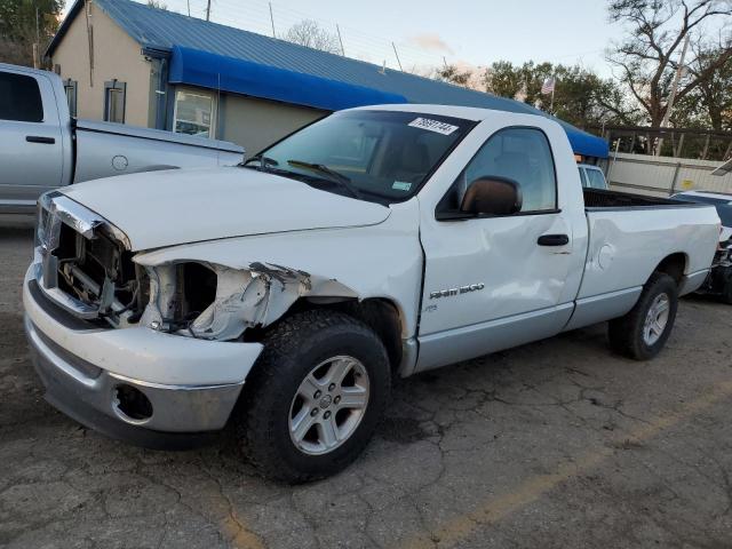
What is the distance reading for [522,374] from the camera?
4.77 metres

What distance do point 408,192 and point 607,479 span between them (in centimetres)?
187

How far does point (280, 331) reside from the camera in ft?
8.77

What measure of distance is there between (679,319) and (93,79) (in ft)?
52.9

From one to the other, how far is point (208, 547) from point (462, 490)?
1260 mm

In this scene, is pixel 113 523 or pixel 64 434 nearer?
pixel 113 523

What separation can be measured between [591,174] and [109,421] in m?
12.8

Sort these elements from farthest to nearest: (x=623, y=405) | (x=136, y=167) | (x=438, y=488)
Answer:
(x=136, y=167)
(x=623, y=405)
(x=438, y=488)

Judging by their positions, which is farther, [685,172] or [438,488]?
[685,172]

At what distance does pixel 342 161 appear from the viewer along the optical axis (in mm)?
3658

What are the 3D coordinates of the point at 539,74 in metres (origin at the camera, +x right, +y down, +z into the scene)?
(14.33, -16.51, 51.16)

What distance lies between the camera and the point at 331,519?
2.69 metres

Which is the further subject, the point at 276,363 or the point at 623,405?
the point at 623,405

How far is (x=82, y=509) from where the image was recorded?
2584 mm

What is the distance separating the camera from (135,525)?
99.3 inches

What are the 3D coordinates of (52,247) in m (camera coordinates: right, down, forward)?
(-1.45, -0.12, 2.87)

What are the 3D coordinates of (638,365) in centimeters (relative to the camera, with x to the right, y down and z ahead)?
(235, 78, 534)

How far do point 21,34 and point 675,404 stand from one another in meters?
46.2

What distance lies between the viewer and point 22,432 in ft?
10.2

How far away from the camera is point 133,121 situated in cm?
1467

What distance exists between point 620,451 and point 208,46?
13219mm

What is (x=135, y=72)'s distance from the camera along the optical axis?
560 inches

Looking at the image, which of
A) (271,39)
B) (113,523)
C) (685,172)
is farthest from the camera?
(685,172)
